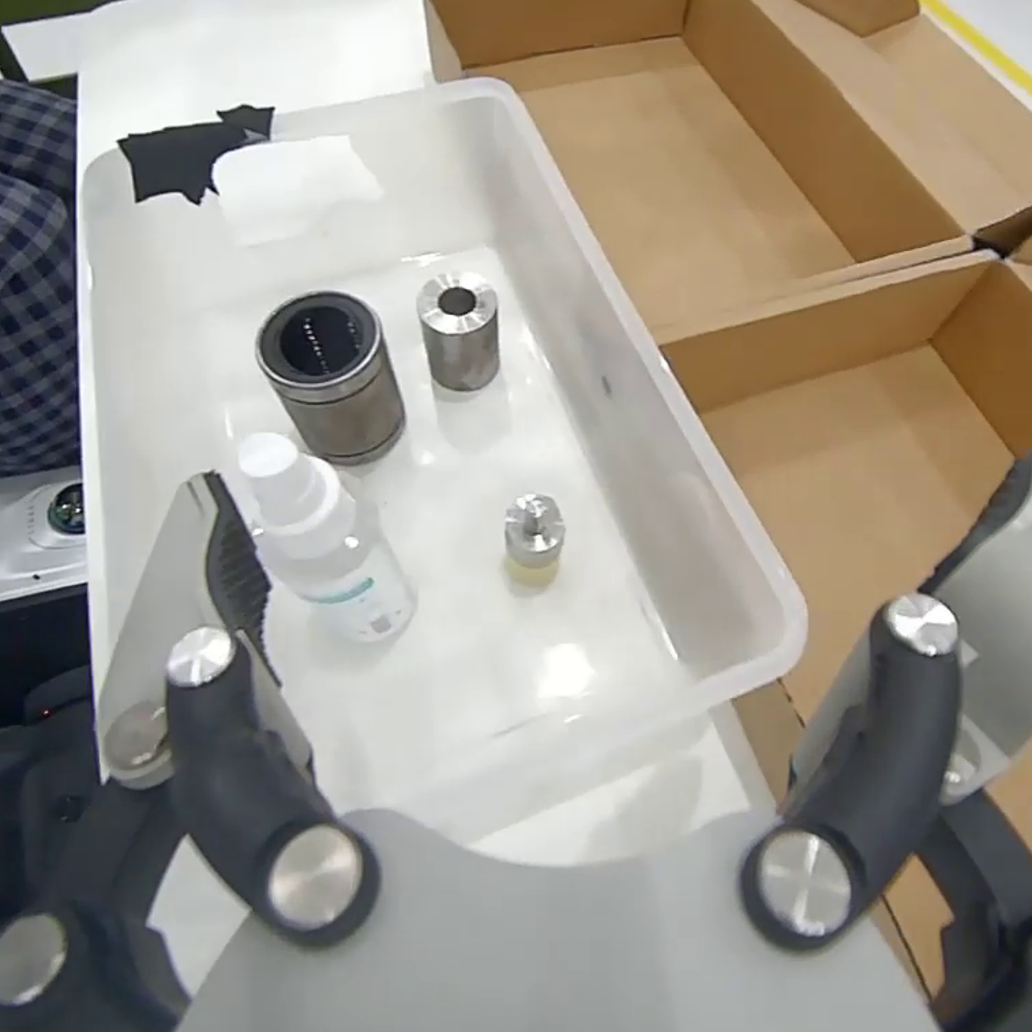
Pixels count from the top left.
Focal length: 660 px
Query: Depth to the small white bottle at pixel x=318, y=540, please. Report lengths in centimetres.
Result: 20.2 centimetres
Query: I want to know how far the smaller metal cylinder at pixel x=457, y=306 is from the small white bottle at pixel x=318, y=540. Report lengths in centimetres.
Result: 15.6 centimetres
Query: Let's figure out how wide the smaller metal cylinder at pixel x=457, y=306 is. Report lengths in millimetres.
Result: 35 millimetres
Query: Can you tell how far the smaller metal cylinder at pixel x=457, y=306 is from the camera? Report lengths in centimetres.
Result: 32.4 centimetres
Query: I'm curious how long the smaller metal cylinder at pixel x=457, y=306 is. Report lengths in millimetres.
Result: 59 millimetres
